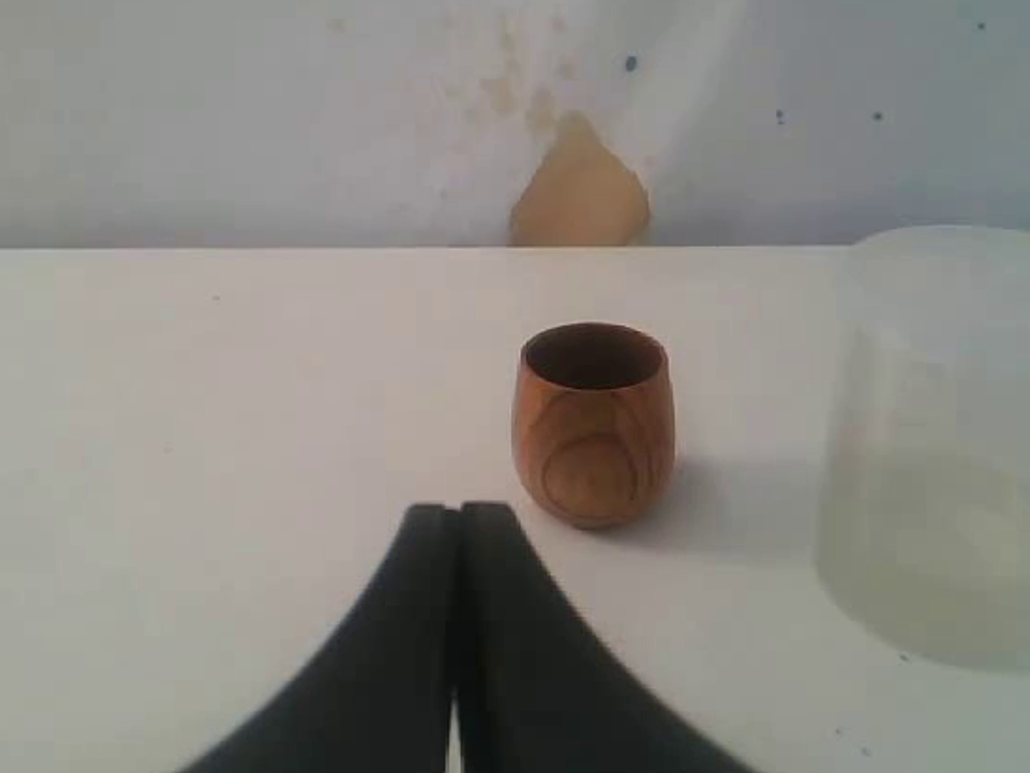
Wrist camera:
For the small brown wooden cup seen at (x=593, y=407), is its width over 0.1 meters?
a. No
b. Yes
a

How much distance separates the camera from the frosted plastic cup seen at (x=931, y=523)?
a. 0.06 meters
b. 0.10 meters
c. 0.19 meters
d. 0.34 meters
d

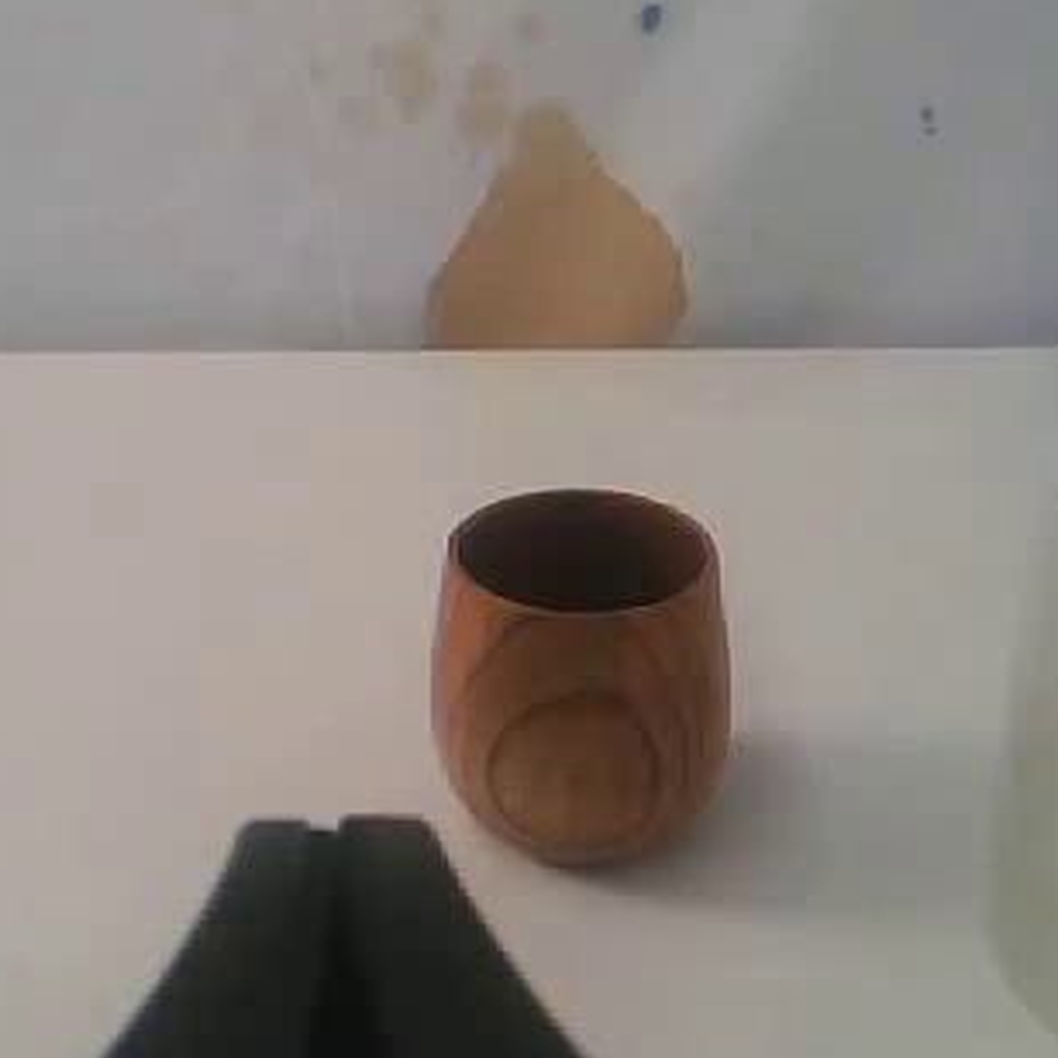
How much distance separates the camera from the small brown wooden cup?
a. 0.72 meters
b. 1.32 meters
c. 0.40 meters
c

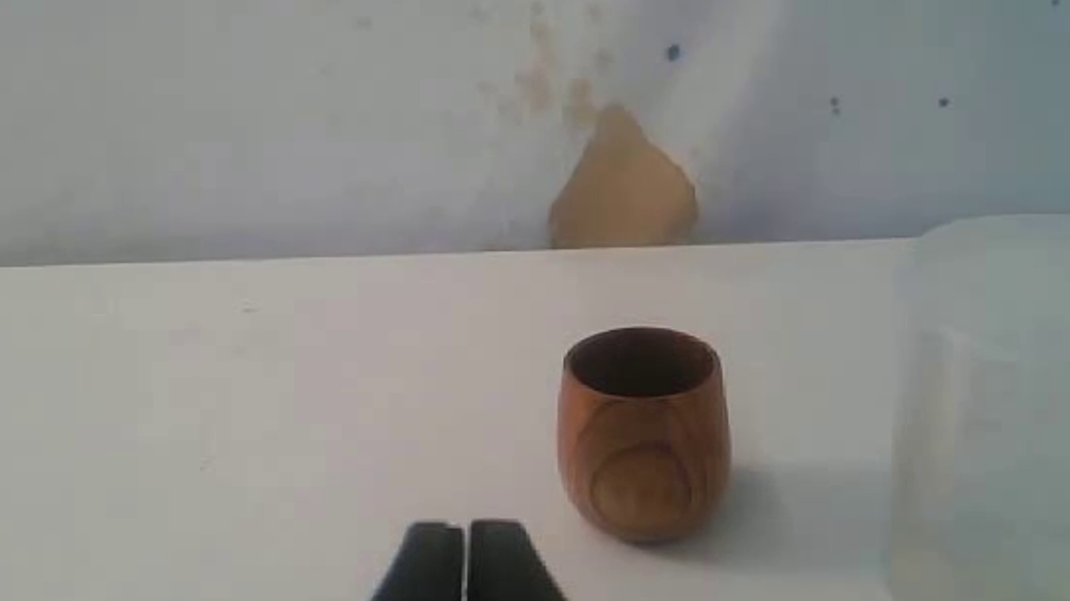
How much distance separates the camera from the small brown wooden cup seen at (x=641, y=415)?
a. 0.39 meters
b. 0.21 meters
a

